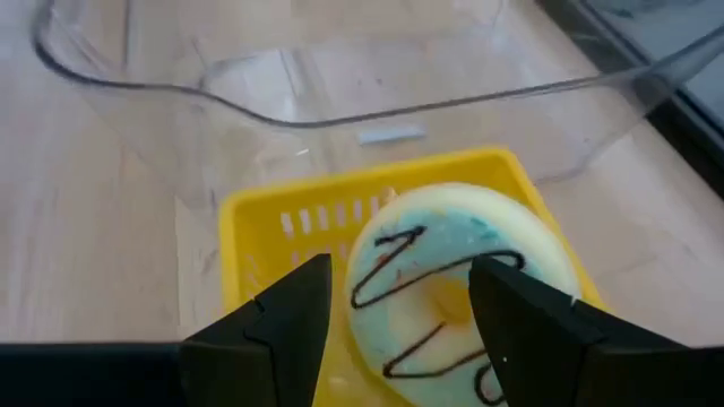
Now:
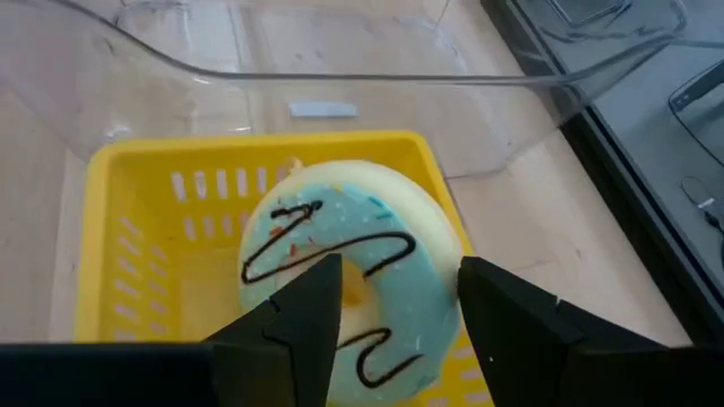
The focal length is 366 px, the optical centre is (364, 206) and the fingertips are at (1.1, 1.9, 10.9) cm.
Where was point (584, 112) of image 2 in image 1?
[673, 97]
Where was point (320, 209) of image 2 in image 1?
[423, 234]
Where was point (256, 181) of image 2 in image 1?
[353, 212]
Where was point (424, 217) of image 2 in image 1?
[530, 232]
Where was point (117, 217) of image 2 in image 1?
[244, 256]
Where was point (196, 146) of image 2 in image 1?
[298, 188]
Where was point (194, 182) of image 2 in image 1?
[299, 219]
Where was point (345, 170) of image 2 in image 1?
[443, 194]
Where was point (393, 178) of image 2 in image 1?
[492, 197]
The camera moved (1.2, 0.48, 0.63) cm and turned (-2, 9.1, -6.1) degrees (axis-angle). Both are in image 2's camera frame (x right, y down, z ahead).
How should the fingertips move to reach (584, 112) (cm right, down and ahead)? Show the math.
Same point in image 1: (673, 97)
Lens distortion: small, but the point shifts too little to triangulate reliably
Depth by eye ≈ 26.2 cm
Right of the camera ≈ 16.0 cm
Down from the camera ≈ -6.8 cm
From the fingertips = (right, down, depth) − fingertips = (16.0, -6.8, 26.2) − (1.1, 1.9, 10.9) = (14.9, -8.7, 15.3) cm
Between the fingers? no
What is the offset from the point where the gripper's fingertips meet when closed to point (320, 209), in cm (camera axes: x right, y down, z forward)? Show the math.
Same point in image 1: (423, 234)
Lens distortion: small
With the camera's turn undone = (423, 234) rotated by (2, -9.1, 6.1) degrees = (362, 224)
Shift in x = 362 − 320 = 42 px
Pixels from centre = 362 − 364 = -2 px
Depth = (focal length × move right − pixels from centre × move ahead) / shift = (366 × 1.2 − (-2) × 0.63) / 42 = (439.2 − (-1.26)) / 42 = 440.46 / 42 = 10.5 cm
Right of the camera = (x − centre x) × depth / focal length = (320 − 364) × 10.5 / 366 = -1.3 cm
Down from the camera = (y − centre y) × depth / focal length = (209 − 206) × 10.5 / 366 = 0.1 cm
From the fingertips = (right, down, depth) − fingertips = (-1.3, 0.1, 10.5) − (1.1, 1.9, 10.9) = (-2.4, -1.8, -0.4) cm
Between the fingers? maybe
